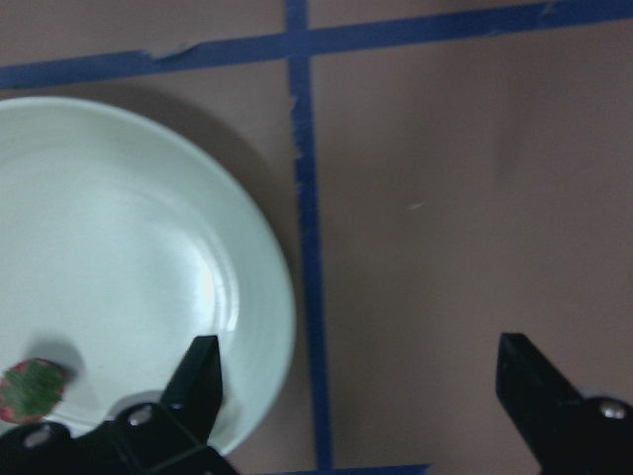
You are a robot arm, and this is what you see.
* **the strawberry forward offset from the fingertips along the approach axis (inches):** 2.4
* **forward gap from the fingertips along the approach axis to the plate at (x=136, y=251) (inches):** 2.5
* **side shift to align with the plate (inches; use signs: + is right):** -4.0
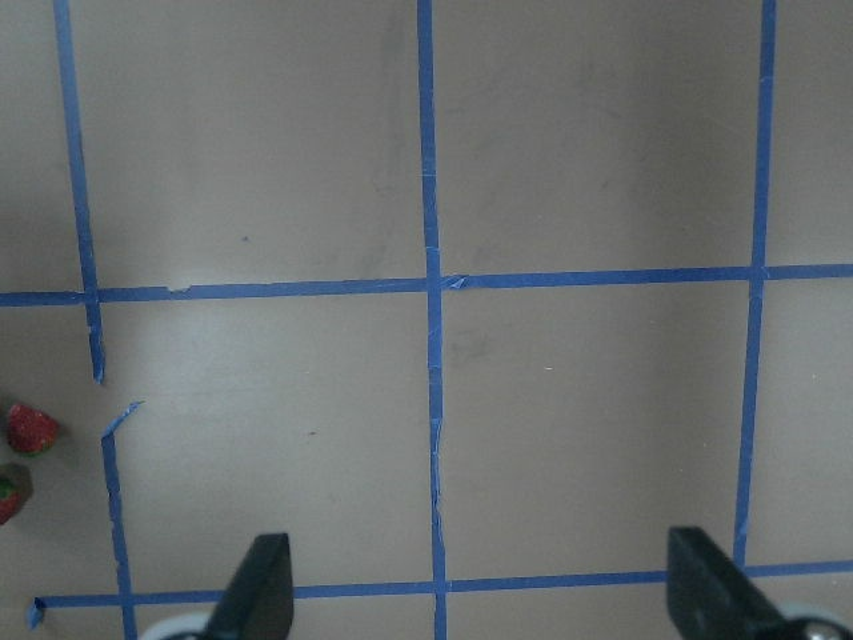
* **the strawberry at (x=31, y=430) forward offset from the fingertips along the approach axis (inches):** 10.2
* **side shift to align with the strawberry at (x=31, y=430) (inches; count right as positive):** -11.4
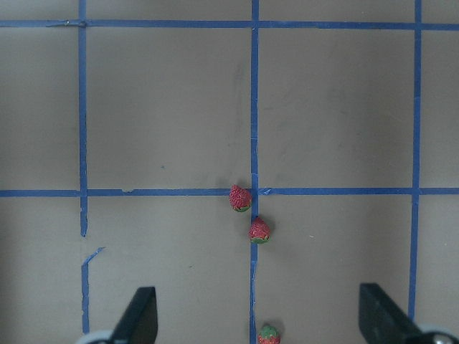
* **the strawberry at (x=239, y=196) forward offset from the fingertips along the approach axis (inches):** 11.4
* **side shift to align with the strawberry at (x=239, y=196) (inches; use signs: + is right):** -0.1
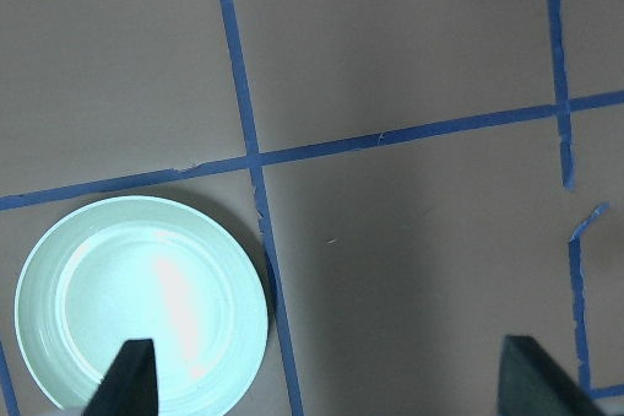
* **the plate at (x=130, y=266) forward offset from the fingertips along the approach axis (inches):** 11.4
* **side shift to align with the plate at (x=130, y=266) (inches; use signs: + is right):** -5.6
